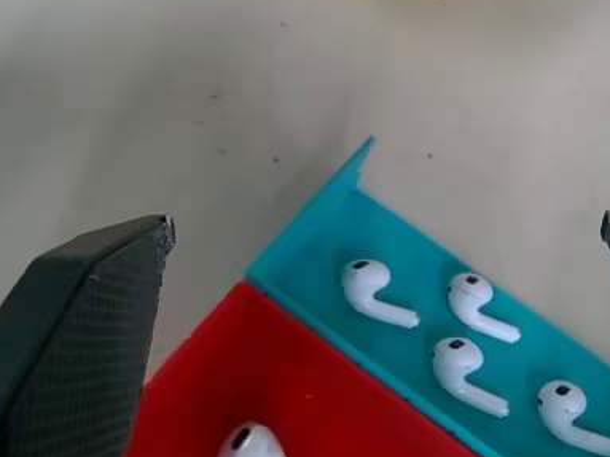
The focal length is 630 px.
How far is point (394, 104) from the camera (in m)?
0.298
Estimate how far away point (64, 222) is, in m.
0.214
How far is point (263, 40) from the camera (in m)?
0.291
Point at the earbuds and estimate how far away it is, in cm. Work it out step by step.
Location: (475, 355)
Opposite edges: (446, 337), (483, 411)
Size in pixels = √((483 - 446)² + (411 - 337)²) = 83 px
Actual size ≈ 2.7 cm
Distance from the camera = focal length × actual size / size in pixels = 630 × 2.7 / 83 = 20.5 cm
